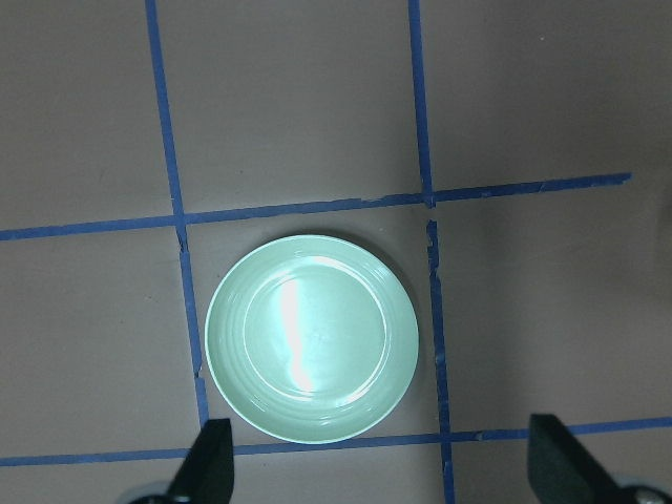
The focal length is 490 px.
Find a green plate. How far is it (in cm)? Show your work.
Position in the image: (311, 335)
Endpoints: (204, 340), (418, 340)
Size in pixels = 418 − 204 = 214 px
Physical size ≈ 20.7 cm
Depth = focal length × physical size / size in pixels = 490 × 20.7 / 214 = 47.4 cm
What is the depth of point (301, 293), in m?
0.476
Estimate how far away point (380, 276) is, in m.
0.466
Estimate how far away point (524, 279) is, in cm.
46.9
